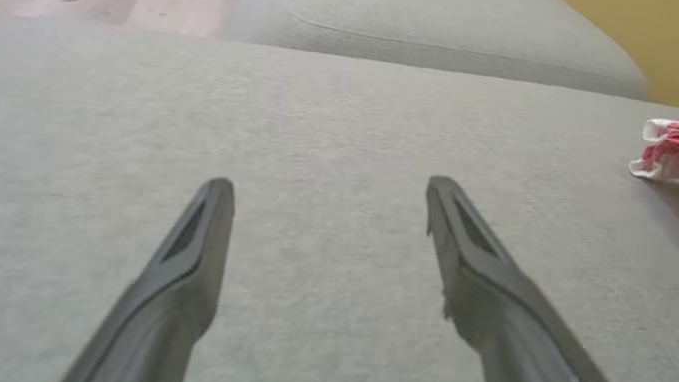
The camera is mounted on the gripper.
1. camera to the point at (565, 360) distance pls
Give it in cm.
7 cm
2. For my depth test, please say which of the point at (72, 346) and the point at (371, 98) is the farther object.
the point at (371, 98)
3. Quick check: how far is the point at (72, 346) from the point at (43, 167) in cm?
9 cm
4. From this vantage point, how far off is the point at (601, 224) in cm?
26 cm
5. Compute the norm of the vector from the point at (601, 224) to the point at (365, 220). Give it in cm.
13 cm
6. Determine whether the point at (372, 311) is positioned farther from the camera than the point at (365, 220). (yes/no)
no
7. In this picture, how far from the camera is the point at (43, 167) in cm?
21 cm
